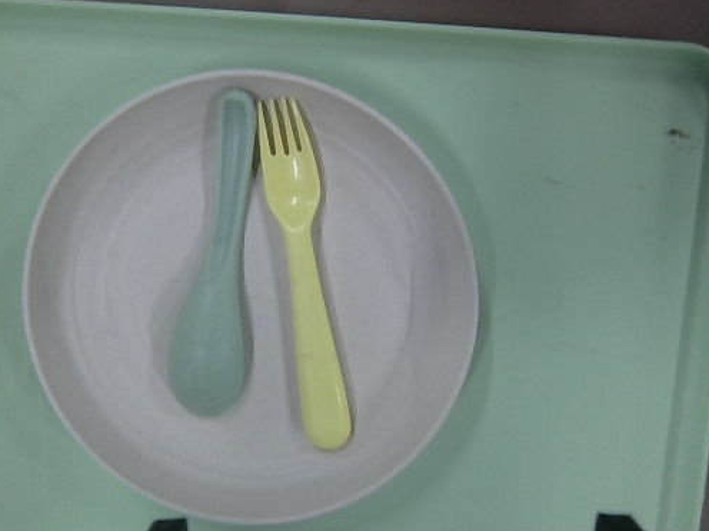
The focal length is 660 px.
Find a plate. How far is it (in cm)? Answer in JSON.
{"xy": [115, 247], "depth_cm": 31.1}
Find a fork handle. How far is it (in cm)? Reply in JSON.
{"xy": [322, 387], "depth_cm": 31.0}
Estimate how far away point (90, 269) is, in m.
0.31
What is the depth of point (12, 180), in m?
0.31
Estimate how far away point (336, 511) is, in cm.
32.8
